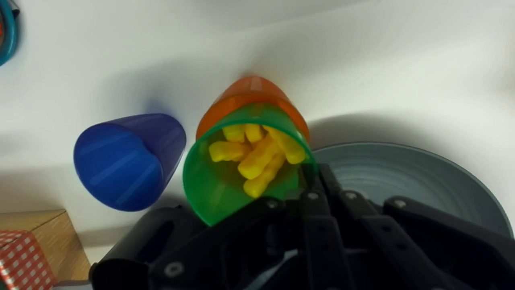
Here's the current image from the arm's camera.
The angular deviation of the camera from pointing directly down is 25 deg.
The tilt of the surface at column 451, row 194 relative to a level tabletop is 38 deg.
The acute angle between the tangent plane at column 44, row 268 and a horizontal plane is 76 deg.
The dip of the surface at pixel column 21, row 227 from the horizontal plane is 74 deg.
